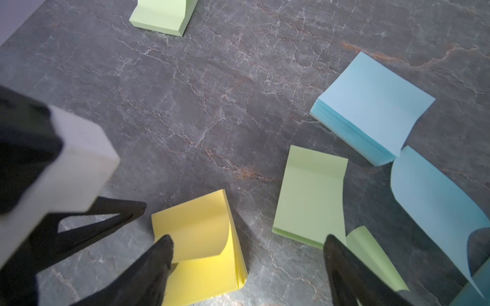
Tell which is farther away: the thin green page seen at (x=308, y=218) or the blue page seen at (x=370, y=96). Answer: My answer is the blue page.
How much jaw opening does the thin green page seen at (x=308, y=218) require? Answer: The thin green page seen at (x=308, y=218): about 5.1 cm.
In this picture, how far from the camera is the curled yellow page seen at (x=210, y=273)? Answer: Looks like 15.2 cm.
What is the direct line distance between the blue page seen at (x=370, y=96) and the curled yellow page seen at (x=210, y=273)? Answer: Approximately 21.2 cm.
